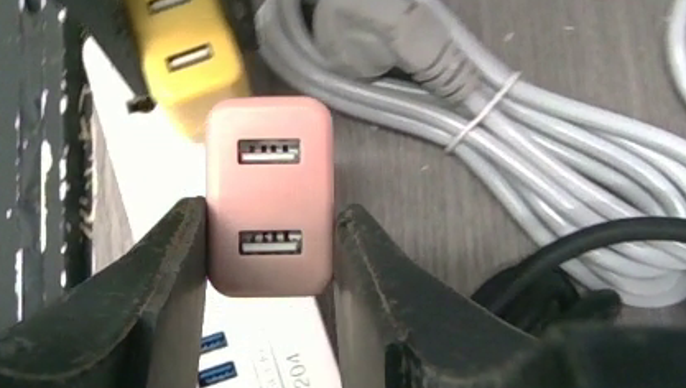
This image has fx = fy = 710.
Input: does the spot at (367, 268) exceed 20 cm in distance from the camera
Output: No.
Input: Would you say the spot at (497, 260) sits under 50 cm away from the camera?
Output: Yes.
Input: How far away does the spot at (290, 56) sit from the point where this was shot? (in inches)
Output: 9.9 in.
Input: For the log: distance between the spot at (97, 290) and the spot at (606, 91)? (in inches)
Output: 8.3 in.
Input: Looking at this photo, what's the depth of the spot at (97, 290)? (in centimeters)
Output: 9.4 cm.
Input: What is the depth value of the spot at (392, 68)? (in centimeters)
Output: 24.2 cm.
